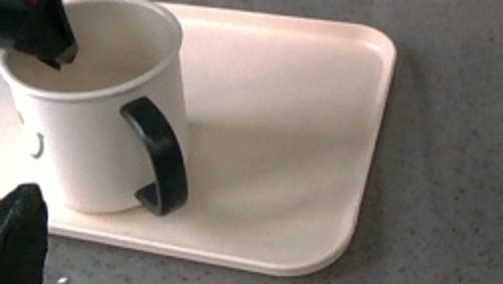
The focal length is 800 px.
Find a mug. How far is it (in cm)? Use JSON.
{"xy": [104, 119], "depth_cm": 38.0}
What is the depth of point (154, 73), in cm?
38.7
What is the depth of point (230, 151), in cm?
47.4
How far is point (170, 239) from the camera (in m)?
0.414
